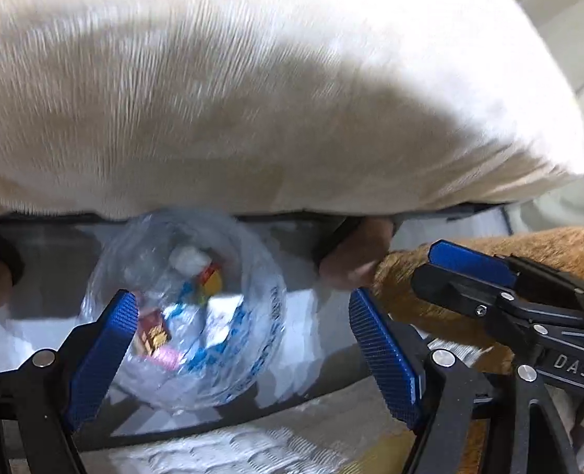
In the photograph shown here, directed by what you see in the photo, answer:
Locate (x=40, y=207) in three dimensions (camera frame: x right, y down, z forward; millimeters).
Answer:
(-126, -13, 126)

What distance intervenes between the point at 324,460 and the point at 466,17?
41.5 cm

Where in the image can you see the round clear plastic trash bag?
[187,322]

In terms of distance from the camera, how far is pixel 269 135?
0.12 m

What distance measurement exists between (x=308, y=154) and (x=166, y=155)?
0.212 feet

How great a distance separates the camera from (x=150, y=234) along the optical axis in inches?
16.06

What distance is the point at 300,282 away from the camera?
60.5 cm

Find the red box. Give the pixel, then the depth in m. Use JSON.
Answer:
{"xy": [154, 335], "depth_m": 0.424}

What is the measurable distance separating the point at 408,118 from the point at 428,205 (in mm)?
180

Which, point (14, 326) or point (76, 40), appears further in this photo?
point (14, 326)

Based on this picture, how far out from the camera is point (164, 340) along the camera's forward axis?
43.2 centimetres

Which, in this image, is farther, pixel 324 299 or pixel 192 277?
pixel 324 299

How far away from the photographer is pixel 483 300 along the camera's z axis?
12.7cm

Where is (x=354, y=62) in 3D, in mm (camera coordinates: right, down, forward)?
(23, -59, 98)

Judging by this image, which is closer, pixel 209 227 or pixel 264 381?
pixel 209 227

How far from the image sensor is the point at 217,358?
45.9 centimetres

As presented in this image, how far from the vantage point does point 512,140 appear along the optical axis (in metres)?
0.20

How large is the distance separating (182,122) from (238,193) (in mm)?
83

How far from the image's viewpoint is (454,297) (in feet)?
0.45
